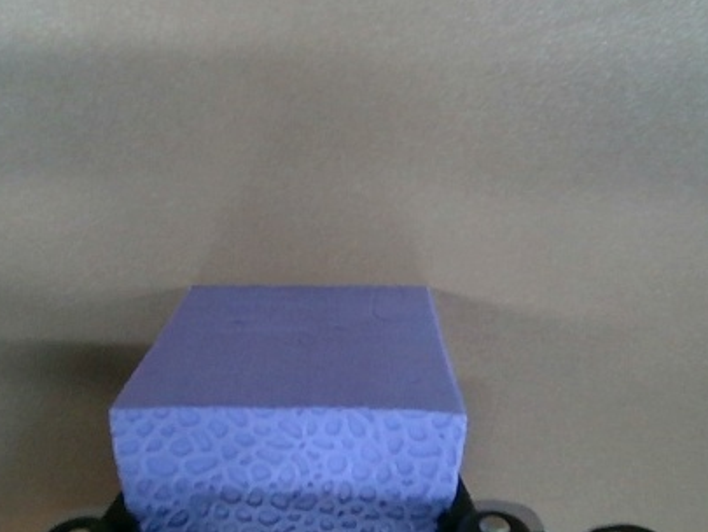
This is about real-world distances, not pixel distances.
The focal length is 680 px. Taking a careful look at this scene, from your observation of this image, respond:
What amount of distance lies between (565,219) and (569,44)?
0.041 meters

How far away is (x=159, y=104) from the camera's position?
154mm

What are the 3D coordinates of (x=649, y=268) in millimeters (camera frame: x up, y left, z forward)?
(0, -72, 166)

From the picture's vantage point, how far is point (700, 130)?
0.155 meters

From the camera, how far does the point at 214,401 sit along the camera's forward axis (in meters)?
0.120

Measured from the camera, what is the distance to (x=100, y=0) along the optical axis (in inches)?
5.80

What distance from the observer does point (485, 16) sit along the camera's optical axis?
0.484ft

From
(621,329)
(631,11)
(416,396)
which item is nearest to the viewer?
(416,396)

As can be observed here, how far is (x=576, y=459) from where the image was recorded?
183mm

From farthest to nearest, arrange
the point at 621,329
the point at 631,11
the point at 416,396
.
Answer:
the point at 621,329 > the point at 631,11 > the point at 416,396

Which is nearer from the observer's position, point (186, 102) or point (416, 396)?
point (416, 396)

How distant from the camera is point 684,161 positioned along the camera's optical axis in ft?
0.516

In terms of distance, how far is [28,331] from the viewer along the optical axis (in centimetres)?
17.3

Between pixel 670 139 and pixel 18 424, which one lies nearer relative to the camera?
pixel 670 139

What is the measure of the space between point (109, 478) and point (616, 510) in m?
0.137

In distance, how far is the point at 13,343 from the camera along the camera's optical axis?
6.86 inches

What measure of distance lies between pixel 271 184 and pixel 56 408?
3.32 inches

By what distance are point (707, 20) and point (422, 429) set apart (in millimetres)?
110

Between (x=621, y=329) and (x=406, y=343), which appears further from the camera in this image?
(x=621, y=329)

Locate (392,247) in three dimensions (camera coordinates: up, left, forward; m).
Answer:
(0.005, -0.009, 0.165)

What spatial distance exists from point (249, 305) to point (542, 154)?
0.077 meters

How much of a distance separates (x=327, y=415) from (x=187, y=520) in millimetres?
33

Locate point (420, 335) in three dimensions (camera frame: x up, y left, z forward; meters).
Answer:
(-0.014, -0.014, 0.145)
